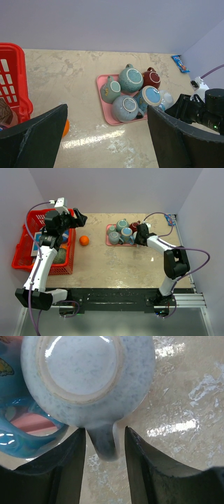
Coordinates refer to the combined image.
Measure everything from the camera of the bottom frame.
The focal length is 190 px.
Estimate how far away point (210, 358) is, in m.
0.187
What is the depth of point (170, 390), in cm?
19.7
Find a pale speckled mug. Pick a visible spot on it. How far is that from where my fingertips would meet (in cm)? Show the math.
Where the fingertips would meet: pixel (104, 431), depth ≈ 14.9 cm
Pale speckled mug: pixel (88, 358), depth ≈ 11.2 cm
Ahead = object depth - fingertip depth = 11.2 - 14.9 = -3.7 cm
Right of the fingertips ≈ -0.9 cm
Down from the fingertips ≈ -4.8 cm
Total distance = √(ahead² + right² + down²) = √((-3.7)² + (-0.9)² + (-4.8)²) = 6.1 cm
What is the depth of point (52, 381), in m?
0.117
